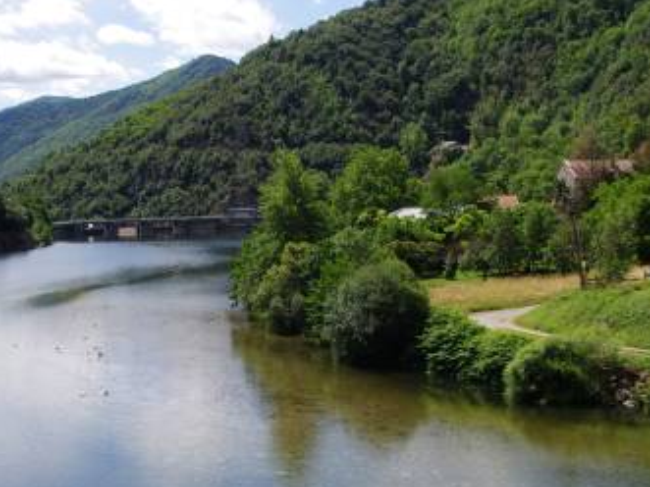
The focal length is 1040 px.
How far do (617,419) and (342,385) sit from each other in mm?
12172

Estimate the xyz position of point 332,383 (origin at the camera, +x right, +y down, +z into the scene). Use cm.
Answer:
(34, 614, 4517)

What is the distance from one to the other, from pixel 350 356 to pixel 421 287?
191 inches

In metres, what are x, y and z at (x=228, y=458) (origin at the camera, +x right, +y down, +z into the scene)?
(-3.10, 6.93, 33.07)

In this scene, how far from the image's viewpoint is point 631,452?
3340 cm

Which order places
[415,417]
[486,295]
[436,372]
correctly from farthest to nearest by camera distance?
[486,295]
[436,372]
[415,417]

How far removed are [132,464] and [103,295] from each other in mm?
48167

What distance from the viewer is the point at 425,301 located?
161ft

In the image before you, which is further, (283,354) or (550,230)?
(550,230)

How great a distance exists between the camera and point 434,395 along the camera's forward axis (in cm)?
4210

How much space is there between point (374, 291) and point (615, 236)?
1238 centimetres

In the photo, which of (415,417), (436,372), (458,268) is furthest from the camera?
(458,268)

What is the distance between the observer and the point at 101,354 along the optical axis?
5205 cm

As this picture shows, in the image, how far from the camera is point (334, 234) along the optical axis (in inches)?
2654

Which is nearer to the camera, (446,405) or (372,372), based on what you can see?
(446,405)

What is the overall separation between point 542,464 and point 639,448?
3.67m

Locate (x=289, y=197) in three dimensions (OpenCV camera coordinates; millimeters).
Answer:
(-2418, -3118, 70861)

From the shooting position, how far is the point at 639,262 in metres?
55.6

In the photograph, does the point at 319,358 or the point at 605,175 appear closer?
the point at 319,358

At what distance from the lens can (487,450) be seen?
3390 cm

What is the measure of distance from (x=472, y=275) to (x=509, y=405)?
24.6m

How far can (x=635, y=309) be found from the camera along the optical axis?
43399mm

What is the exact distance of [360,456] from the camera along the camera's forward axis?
3342 cm
